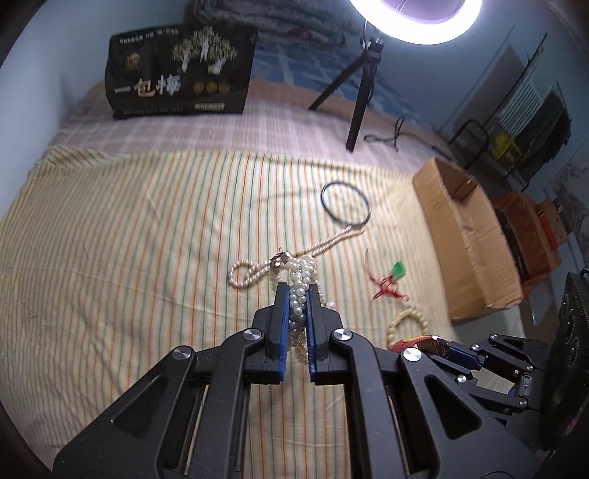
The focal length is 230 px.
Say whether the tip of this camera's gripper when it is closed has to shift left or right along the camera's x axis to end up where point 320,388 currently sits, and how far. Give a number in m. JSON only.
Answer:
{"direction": "right", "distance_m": 0.022}

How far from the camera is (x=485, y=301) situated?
0.184 metres

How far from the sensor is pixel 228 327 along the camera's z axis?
0.169 m

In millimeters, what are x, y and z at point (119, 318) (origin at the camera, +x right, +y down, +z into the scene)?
(-149, 73, 139)

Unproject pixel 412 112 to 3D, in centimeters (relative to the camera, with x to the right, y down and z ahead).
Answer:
(44.1, -45.2, 69.0)

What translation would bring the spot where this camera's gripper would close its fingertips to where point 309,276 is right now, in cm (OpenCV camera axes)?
(0.8, -0.9, 0.1)

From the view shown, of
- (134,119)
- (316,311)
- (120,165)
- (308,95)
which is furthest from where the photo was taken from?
(308,95)

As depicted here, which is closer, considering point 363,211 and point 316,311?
point 316,311

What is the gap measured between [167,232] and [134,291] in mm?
65

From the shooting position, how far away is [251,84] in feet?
1.306

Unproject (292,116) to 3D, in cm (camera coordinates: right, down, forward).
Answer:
(-0.5, -20.3, 36.3)

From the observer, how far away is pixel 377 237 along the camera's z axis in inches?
10.55

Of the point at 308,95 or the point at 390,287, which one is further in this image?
the point at 308,95

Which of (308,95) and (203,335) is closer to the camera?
(203,335)

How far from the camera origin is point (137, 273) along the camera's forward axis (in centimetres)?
16.4

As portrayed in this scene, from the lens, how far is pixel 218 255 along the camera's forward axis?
19.9cm

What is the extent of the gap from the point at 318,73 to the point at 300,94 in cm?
30.2

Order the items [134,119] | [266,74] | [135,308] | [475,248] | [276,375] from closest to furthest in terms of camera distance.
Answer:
[276,375], [135,308], [134,119], [475,248], [266,74]

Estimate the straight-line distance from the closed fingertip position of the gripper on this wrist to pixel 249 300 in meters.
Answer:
0.073

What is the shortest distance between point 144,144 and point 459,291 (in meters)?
0.453

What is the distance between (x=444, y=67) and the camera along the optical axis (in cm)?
116.9

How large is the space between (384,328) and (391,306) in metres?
0.026

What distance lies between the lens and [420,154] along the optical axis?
1.474 ft

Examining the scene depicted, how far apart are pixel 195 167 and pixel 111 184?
0.107 metres

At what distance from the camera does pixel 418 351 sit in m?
0.063

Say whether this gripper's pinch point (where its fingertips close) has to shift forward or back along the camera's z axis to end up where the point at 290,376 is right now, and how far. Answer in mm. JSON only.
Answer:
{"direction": "forward", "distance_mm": 31}

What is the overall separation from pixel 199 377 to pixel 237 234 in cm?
16.4
